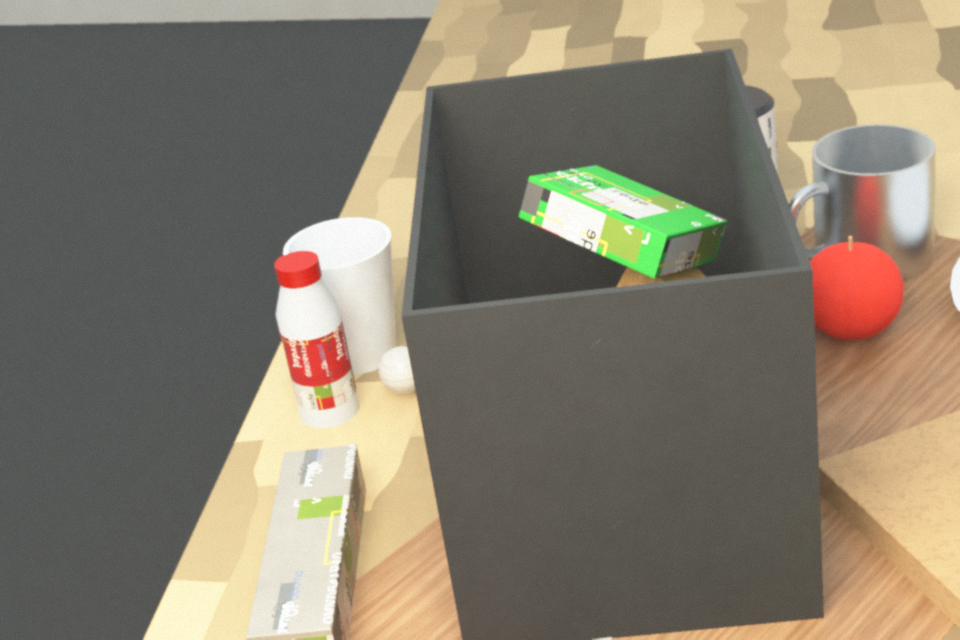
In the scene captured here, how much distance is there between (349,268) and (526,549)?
1.060 ft

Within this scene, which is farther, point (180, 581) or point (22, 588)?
point (22, 588)

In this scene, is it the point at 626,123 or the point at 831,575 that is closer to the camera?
the point at 831,575

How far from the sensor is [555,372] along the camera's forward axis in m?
0.774

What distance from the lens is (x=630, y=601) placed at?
848mm

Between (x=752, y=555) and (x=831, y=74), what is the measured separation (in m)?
0.788

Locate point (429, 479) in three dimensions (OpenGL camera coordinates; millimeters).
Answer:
(-33, -105, -1016)

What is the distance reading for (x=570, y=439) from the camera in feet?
2.605

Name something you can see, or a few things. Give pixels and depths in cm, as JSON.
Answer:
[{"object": "cup", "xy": [356, 283], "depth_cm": 109.5}, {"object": "ball", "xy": [397, 371], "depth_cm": 108.9}]

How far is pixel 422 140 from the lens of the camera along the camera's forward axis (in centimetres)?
94.1

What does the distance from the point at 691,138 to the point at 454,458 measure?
335 mm

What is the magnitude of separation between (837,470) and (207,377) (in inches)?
65.62

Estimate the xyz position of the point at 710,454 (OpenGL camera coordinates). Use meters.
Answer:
(0.119, -0.069, -0.798)

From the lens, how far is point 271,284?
2710 mm

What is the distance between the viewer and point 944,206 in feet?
4.072

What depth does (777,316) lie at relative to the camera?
2.480 ft

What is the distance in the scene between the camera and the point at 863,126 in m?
1.176

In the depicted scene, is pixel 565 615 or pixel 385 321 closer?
pixel 565 615
